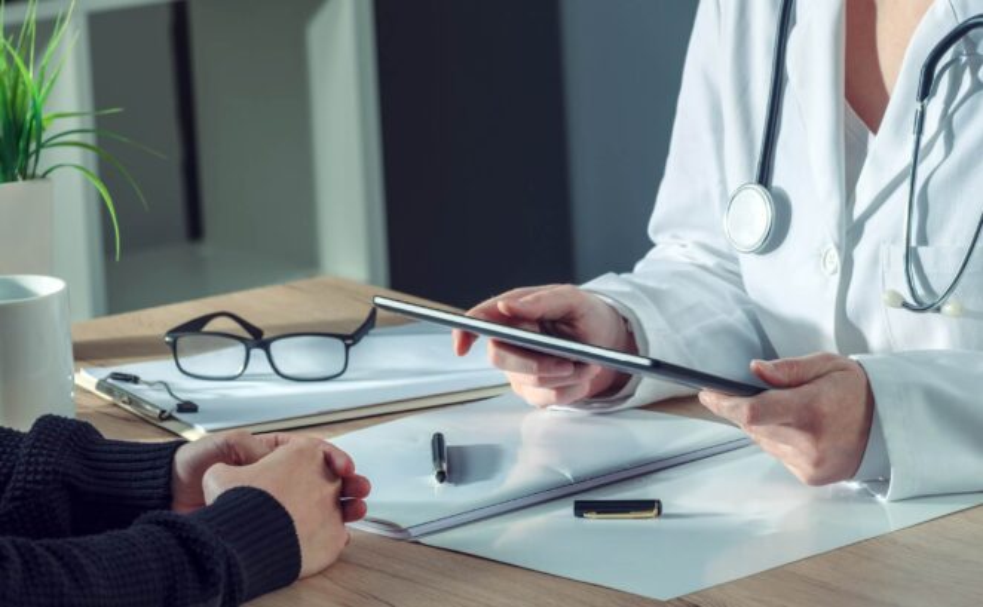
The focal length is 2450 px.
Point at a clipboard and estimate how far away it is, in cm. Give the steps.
Location: (266, 426)
Opposite edges: (76, 385), (501, 394)
Apparent size = √((501 − 76)² + (394 − 385)²) = 425 px
Physical size ≈ 29.3 cm
Distance from the camera = focal length × physical size ÷ apparent size = 2450 × 29.3 ÷ 425 = 168.9 cm
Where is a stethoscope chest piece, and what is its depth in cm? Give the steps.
Location: (750, 218)
Opposite edges: (746, 251), (753, 184)
Apparent size = √((753 − 746)² + (251 − 184)²) = 67 px
Physical size ≈ 4.8 cm
Distance from the camera = focal length × physical size ÷ apparent size = 2450 × 4.8 ÷ 67 = 175.5 cm
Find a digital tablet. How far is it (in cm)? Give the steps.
Location: (572, 349)
Opposite edges: (373, 302), (762, 391)
Apparent size = √((762 − 373)² + (391 − 302)²) = 399 px
Physical size ≈ 24.0 cm
Distance from the camera = focal length × physical size ÷ apparent size = 2450 × 24.0 ÷ 399 = 147.4 cm
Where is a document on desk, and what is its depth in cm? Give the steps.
Location: (337, 398)
Opposite edges: (82, 386), (498, 371)
Apparent size = √((498 − 82)² + (386 − 371)²) = 416 px
Physical size ≈ 28.9 cm
Distance from the camera = focal length × physical size ÷ apparent size = 2450 × 28.9 ÷ 416 = 170.2 cm
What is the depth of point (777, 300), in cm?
175.2
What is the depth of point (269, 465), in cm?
146.6
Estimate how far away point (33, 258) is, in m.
1.81
